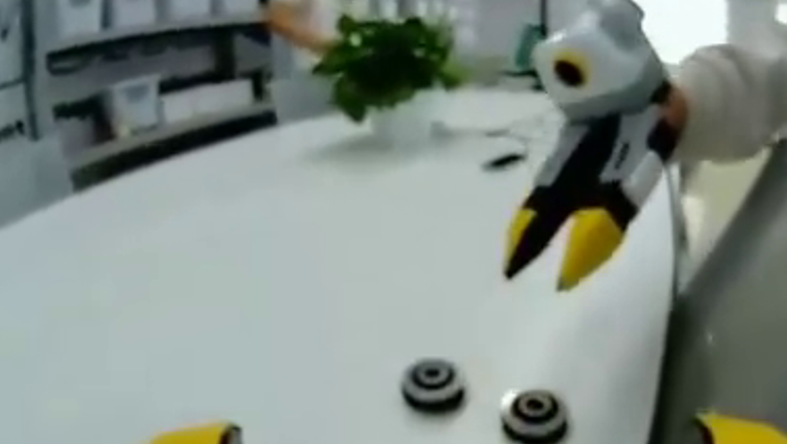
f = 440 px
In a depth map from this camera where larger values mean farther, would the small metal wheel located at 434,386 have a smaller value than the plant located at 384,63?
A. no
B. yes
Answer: B. yes
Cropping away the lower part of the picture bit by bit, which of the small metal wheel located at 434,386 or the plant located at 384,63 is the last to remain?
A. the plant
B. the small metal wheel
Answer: A. the plant
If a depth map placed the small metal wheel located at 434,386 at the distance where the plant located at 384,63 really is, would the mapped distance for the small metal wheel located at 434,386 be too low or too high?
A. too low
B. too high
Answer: B. too high
